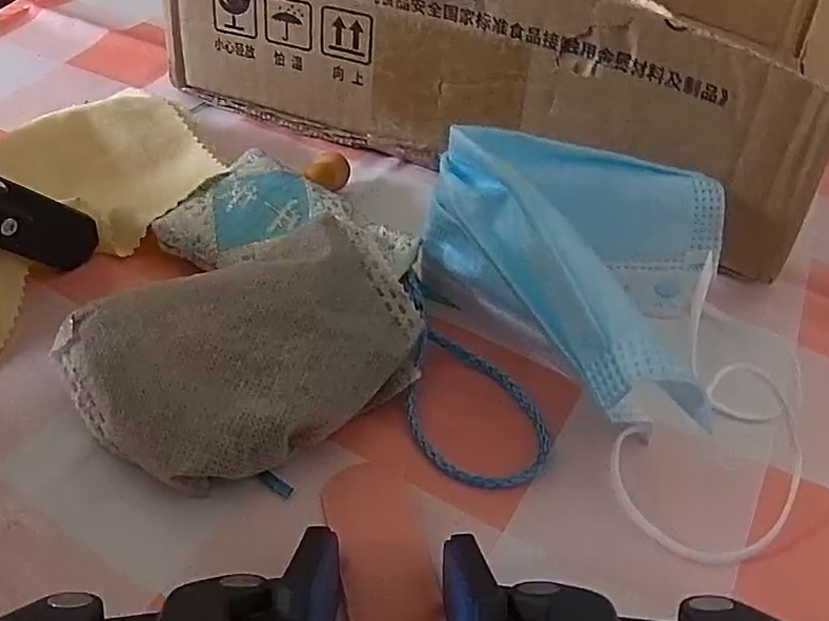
- If the photo were rotated 180 degrees, which side would the grey pouch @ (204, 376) end up on, right or left?
A: left
B: right
- B: right
- Which way, left or right in the image, would the blue face mask be shoved if the grey pouch were pushed straight into it?
A: right
B: left
- A: right
- If you index the photo as a matrix with rows counted from the top, does the blue face mask sit in an earlier row than the grey pouch?
A: no
B: yes
- B: yes
